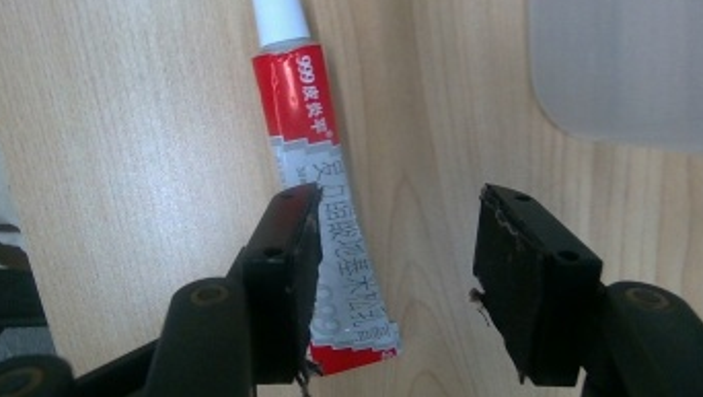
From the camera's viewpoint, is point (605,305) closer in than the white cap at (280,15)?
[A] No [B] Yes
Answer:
B
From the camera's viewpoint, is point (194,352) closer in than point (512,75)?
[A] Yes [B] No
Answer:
A
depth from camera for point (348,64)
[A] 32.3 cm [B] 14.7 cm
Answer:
B
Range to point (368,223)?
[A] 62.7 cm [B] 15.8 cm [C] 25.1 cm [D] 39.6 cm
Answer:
B
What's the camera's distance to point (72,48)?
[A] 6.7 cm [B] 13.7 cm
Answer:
B
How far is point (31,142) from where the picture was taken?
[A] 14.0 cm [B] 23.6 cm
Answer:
A
